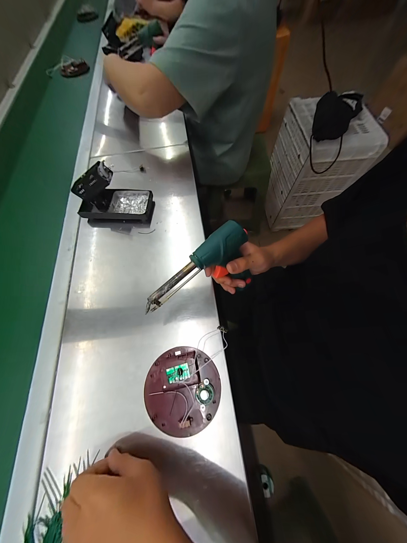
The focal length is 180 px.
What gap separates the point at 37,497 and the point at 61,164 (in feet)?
4.623

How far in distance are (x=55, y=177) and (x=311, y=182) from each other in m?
1.479

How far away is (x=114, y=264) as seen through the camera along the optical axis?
383 mm

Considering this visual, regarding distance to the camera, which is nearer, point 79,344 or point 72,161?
point 79,344

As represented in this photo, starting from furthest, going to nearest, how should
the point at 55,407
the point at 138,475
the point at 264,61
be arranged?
the point at 264,61 → the point at 55,407 → the point at 138,475

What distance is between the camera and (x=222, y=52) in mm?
407

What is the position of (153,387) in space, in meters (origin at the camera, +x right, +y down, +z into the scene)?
(-0.081, 0.189, 0.287)

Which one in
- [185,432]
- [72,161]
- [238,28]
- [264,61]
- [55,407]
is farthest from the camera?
[72,161]

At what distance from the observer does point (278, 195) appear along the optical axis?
102.8 cm

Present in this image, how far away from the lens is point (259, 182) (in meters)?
0.911

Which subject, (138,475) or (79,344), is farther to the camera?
(79,344)

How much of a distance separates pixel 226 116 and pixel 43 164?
1114 mm

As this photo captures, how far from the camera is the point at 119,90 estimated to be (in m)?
0.442

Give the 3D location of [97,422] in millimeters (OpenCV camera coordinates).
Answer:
(-168, 240, 278)

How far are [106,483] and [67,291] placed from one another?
12.29 inches

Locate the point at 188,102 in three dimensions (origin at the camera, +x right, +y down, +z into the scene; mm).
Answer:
(-37, -433, 449)

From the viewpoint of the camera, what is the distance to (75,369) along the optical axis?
0.308 m

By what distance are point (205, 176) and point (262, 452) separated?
1.335m

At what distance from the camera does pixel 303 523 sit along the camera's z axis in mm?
651

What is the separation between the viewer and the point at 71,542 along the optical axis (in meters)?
0.181

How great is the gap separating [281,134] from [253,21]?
651mm

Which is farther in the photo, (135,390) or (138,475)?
(135,390)

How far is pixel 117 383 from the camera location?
298mm
